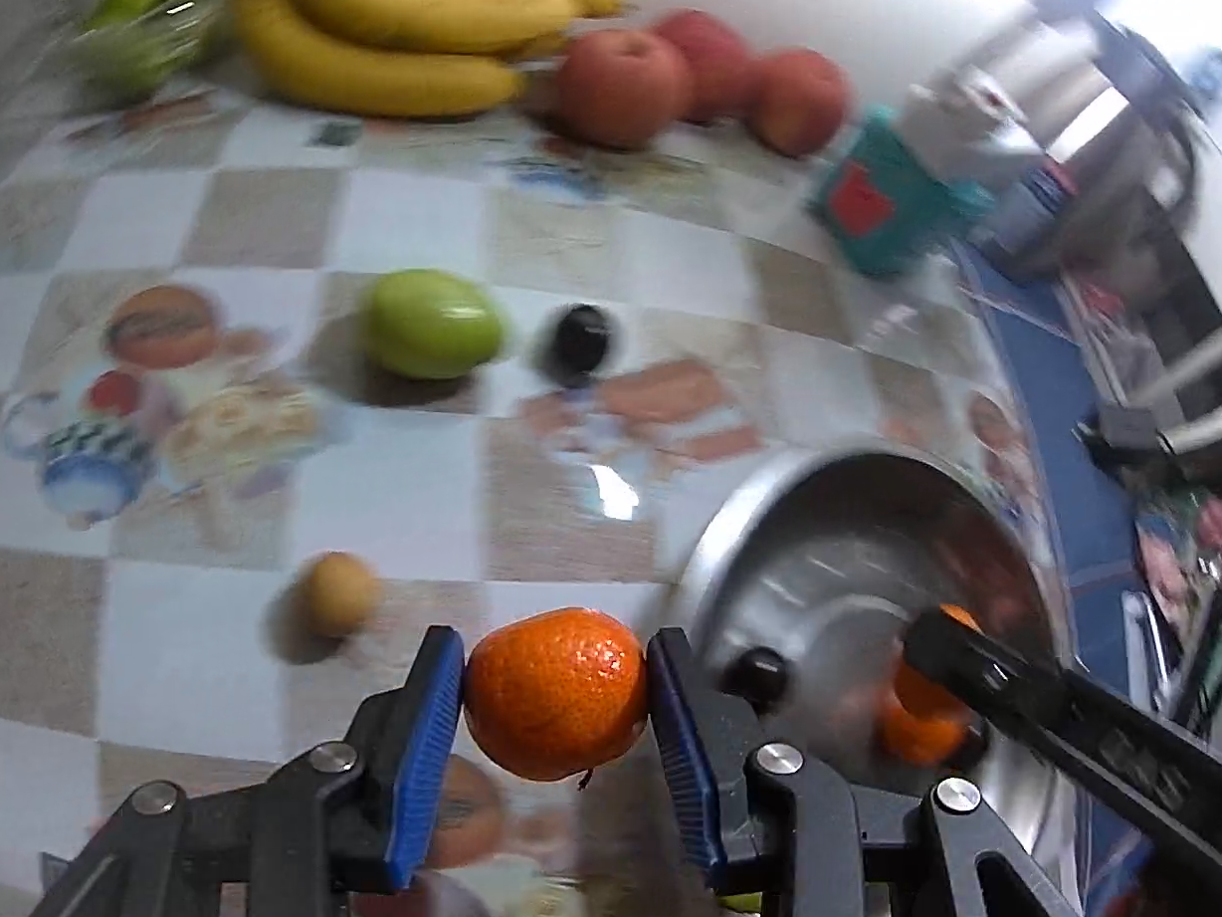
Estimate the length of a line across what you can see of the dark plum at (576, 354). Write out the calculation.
Physical size ≈ 3.3 cm
Edge pixels: (567, 384), (591, 306)
Apparent size = sqrt((591 - 567)^2 + (384 - 306)^2) = 82 px
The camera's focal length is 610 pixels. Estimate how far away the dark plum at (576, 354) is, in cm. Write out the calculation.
Distance = focal length * physical size / apparent size = 610 * 3.3 / 82 = 24.5 cm
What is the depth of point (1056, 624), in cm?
27.7
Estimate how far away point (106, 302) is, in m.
0.20
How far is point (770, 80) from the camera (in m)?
0.32
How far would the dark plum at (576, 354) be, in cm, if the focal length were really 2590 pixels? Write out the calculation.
Distance = focal length * physical size / apparent size = 2590 * 3.3 / 82 = 104.2 cm
